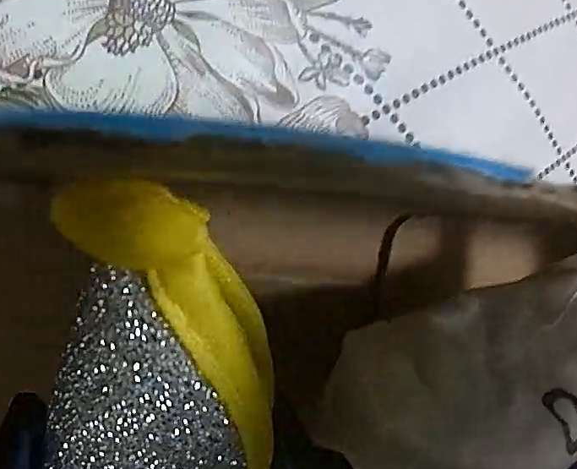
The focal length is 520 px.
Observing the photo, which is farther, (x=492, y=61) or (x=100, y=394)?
(x=492, y=61)

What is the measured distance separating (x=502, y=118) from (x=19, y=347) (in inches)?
7.36

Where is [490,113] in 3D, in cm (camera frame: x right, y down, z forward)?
(7.9, -4.5, 18.5)

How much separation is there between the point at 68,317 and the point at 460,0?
0.171 metres

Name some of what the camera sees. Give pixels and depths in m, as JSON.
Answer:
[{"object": "yellow sponge", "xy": [144, 438], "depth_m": 0.092}, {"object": "pouch", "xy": [482, 386], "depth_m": 0.108}]

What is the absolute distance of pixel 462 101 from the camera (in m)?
0.178

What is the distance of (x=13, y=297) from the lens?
12.5cm

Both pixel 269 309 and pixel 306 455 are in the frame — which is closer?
pixel 306 455

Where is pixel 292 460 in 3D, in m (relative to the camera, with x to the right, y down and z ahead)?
(0.002, 0.042, 0.091)

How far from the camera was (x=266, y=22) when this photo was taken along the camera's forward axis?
144 mm

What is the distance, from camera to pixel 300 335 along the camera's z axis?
0.160 metres

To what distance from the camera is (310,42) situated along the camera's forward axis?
0.494 feet

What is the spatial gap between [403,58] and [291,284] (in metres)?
0.083

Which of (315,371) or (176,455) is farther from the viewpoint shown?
(315,371)

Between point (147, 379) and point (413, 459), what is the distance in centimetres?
6.0

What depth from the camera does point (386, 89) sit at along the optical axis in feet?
0.539

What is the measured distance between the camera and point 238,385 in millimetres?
97

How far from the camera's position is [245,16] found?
0.463 ft
